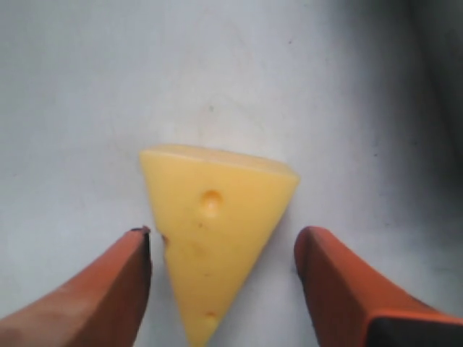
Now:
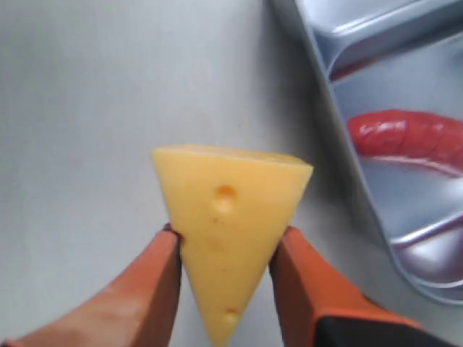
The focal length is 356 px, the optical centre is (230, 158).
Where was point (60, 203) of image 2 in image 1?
[25, 166]
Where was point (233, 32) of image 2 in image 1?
out of view
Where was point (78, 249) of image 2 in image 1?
[55, 228]
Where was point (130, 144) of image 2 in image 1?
[117, 81]
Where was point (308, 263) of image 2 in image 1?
on the gripper
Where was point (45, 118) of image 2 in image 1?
out of view
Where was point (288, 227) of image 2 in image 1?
moved
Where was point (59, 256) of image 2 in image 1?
[32, 237]
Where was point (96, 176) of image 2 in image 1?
[72, 129]
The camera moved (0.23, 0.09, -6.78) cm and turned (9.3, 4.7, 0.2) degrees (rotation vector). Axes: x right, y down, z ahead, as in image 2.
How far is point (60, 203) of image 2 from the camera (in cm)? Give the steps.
Same point in image 1: (25, 166)
Lens distortion: small
Without the rotation = (25, 166) rotated by (-9.3, -4.7, -0.2) degrees = (-20, 227)
Shift in x = -20 - 60 = -80 px
Pixels from centre = -20 - 230 = -250 px
Depth = (focal length · move right - pixels from centre · move ahead) / shift = (356 · 0.23 - (-250) · (-6.78)) / (-80) = (81.88 - 1695) / (-80) = -1613.12 / (-80) = 20.2 cm
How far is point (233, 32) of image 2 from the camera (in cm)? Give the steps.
Same point in image 1: out of view, so can't triangulate
Estimated depth ≈ 20.7 cm
